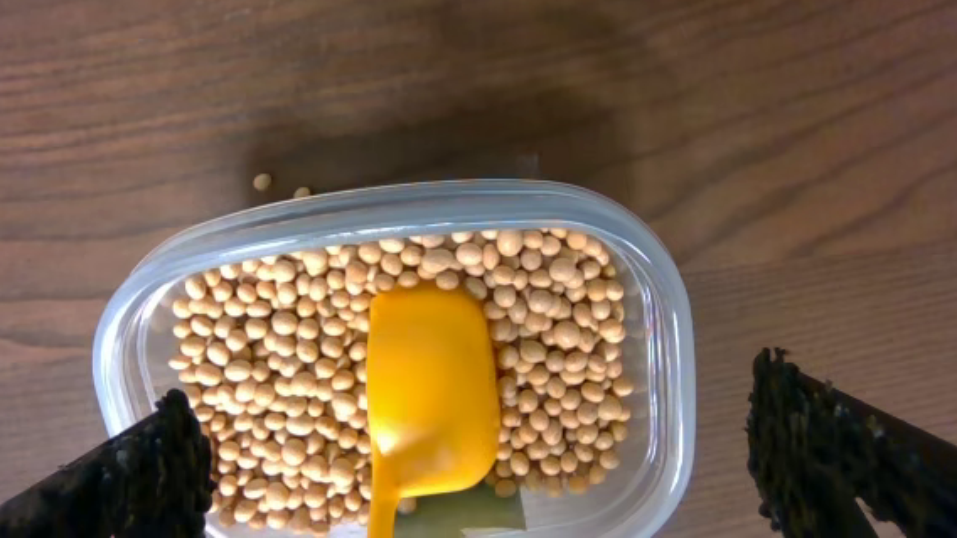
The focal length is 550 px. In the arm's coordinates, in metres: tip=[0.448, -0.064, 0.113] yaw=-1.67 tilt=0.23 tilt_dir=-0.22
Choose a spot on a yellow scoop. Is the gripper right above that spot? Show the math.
Yellow scoop: pixel (433, 400)
Where the gripper would land: (451, 311)
Gap right in the picture: about -0.005 m
Gap up in the picture: about -0.024 m
Picture right, in the arm's axes = (cos(yaw), sin(yaw)) = (cos(-1.67), sin(-1.67)) = (-0.099, -0.995)
Picture up, in the arm's axes = (-sin(yaw), cos(yaw)) = (0.995, -0.099)
Move = gap right * picture right + gap up * picture up = -0.005 * (-0.099, -0.995) + (-0.024) * (0.995, -0.099) = (-0.023, 0.007) m
Goal = tip + move = (0.448, -0.064) + (-0.023, 0.007) = (0.425, -0.057) m
Length of the move = sqrt((-0.023)^2 + 0.007^2) = 0.024 m
Lined up (within 0.02 m)? 0.024 >= 0.02, so no
